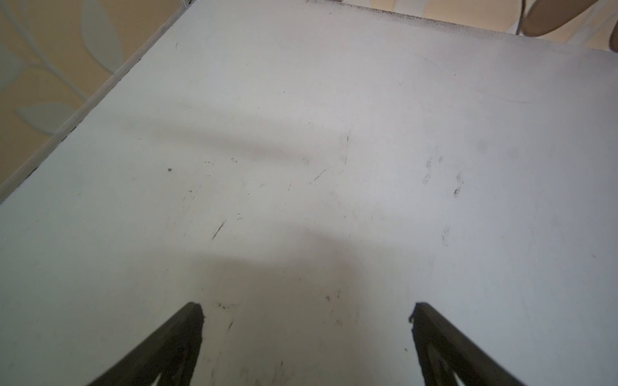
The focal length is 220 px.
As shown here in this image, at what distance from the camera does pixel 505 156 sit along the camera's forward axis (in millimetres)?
192

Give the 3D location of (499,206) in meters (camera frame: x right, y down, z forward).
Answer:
(0.149, 0.010, 0.168)

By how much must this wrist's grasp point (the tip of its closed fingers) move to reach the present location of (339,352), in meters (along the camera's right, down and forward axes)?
(0.018, 0.036, 0.031)

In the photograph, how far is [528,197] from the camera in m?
0.173

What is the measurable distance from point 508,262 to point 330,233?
0.406 feet

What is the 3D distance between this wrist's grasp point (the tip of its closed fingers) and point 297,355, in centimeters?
4.7

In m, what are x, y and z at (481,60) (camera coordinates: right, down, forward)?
(0.214, -0.154, 0.267)

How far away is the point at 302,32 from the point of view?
0.279m

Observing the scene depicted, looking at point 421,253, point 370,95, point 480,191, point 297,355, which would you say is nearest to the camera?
point 297,355

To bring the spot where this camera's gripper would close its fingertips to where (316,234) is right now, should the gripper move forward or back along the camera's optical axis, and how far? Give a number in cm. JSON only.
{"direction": "forward", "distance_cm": 6.0}

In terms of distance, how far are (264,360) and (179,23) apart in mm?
378

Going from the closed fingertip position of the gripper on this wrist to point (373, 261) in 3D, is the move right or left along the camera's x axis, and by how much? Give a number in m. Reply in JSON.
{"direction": "right", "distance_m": 0.045}

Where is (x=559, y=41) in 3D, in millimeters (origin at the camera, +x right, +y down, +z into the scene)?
(378, -215, 325)

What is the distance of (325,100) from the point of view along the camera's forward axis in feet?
0.715

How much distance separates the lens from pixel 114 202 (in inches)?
6.27

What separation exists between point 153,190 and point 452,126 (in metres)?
0.266

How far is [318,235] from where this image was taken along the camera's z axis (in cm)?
15.4

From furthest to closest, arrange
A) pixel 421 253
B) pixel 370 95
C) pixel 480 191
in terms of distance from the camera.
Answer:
pixel 370 95 > pixel 480 191 > pixel 421 253

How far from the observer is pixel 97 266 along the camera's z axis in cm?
14.0

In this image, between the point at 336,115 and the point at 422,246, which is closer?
the point at 422,246

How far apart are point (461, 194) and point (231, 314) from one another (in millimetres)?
187

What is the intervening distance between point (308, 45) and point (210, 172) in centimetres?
19.6

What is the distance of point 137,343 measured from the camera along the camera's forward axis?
0.400 feet

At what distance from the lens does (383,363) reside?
0.123 m

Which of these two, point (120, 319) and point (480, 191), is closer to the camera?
point (120, 319)

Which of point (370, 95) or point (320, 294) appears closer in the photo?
point (320, 294)

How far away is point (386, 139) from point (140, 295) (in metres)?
0.214
